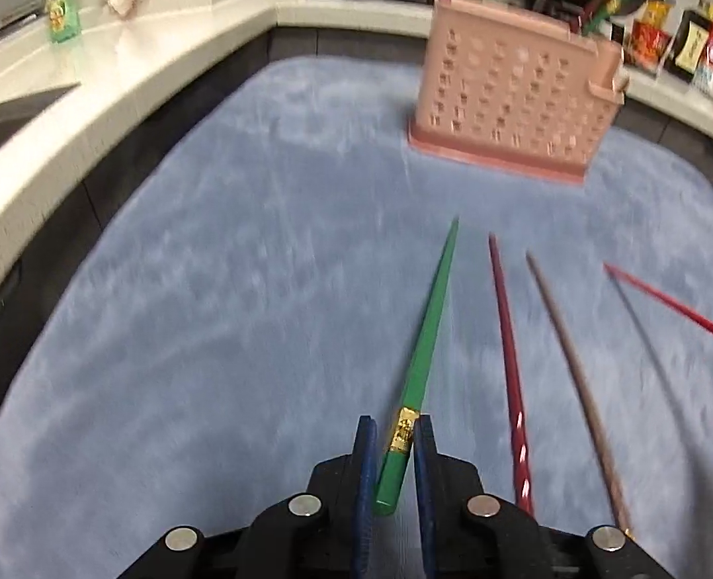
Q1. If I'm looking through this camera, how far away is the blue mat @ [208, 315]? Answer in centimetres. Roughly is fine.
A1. approx. 23 cm

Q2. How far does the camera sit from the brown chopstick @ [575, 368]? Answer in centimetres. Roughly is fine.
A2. approx. 22 cm

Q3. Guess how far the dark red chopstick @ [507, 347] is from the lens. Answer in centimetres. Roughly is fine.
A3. approx. 22 cm

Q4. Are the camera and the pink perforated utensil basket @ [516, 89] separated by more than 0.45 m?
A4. no

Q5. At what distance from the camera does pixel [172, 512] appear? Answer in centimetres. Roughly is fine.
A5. approx. 16 cm

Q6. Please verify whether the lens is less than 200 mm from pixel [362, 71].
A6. no

